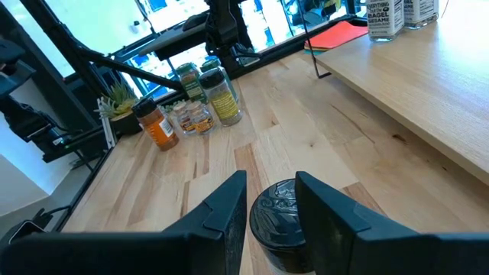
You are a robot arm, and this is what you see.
Which side edge of the image is the black-lidded jar at (273,218) not nearer to than the dark-lidded jar at (155,123), left or right?
a. right
b. left

b.

If the dark-lidded jar at (155,123) were mistakenly moved to exactly where the black-lidded jar at (273,218) is, would it shift to the right or left?
a. left
b. right

b.

Would a stick that only spans the distance from the camera to the dark-lidded jar at (155,123) be long enough to touch the black-lidded jar at (273,218) from the camera?
a. yes
b. no

a.

Suppose you list the objects from nearest to farthest relative to the camera. Is the dark-lidded jar at (155,123) listed later than the black-lidded jar at (273,218)?
a. yes
b. no

a.

